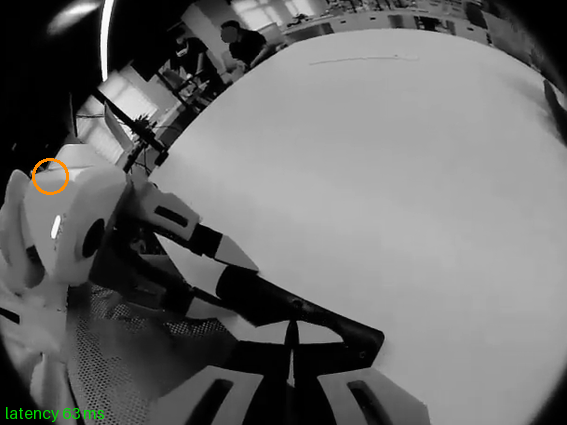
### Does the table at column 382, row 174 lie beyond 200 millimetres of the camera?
no

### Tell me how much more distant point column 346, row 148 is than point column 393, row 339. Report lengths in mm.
107 millimetres

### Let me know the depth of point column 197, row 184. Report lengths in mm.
328 millimetres

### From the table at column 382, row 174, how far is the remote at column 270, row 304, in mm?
152 millimetres

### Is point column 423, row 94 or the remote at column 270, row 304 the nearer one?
the remote at column 270, row 304

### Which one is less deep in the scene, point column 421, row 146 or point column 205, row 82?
point column 421, row 146

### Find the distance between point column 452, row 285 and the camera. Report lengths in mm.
92 millimetres

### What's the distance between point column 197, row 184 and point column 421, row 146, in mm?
340 millimetres

